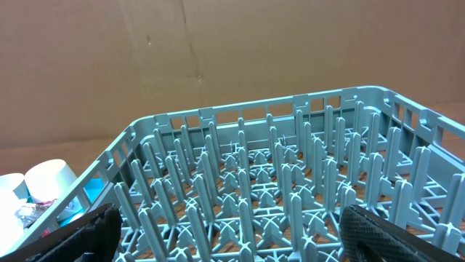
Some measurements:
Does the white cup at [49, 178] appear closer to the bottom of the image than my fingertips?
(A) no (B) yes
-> (A) no
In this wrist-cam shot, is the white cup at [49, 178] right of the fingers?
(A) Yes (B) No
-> (B) No
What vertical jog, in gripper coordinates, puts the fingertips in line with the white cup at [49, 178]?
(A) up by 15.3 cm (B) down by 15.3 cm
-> (B) down by 15.3 cm
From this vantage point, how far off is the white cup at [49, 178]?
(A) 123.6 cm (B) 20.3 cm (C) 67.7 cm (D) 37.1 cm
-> (D) 37.1 cm
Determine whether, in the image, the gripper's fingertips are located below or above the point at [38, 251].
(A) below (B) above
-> (B) above
